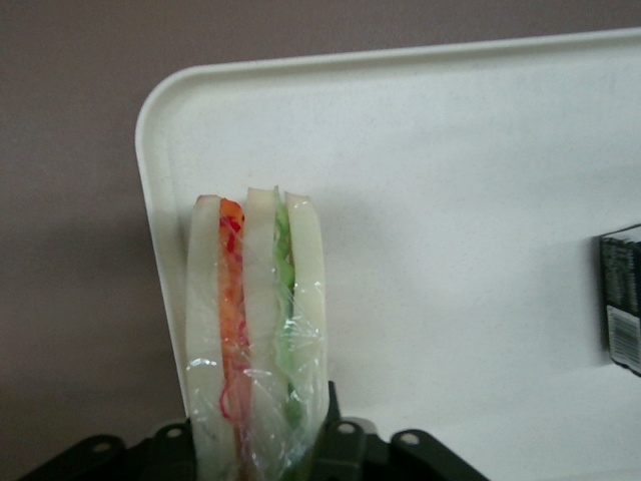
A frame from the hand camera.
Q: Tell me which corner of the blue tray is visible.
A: The tray is white, not blue, and its upper-left corner is visible.
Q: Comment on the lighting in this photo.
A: The lighting is rather dim and soft, with faint shadows.
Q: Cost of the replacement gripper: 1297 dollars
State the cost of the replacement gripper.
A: The replacement gripper costs 1297 dollars.
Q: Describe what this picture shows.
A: A black gripper is at a plastic-wrapped item that looks like a layered sandwich, over a white tray with a dark box at the right edge, all on a brownish surface.
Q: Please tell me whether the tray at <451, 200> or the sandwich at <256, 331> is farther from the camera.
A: The tray.
